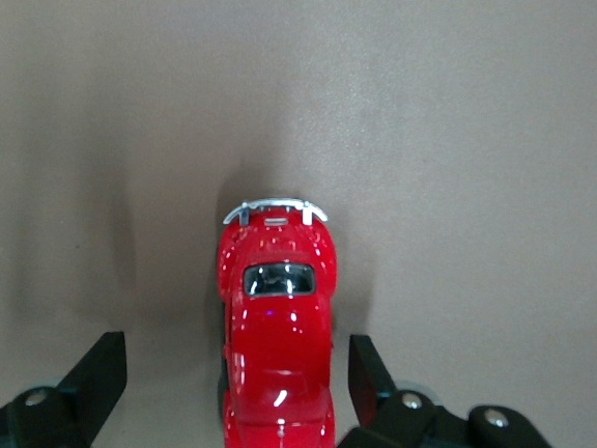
**how to center the jaws on the toy located at column 276, row 335? left or right, up or down, how much
Answer in a sentence.**
The gripper is lined up with the toy located at column 276, row 335 once it moves 1 cm to the right and 2 cm up.

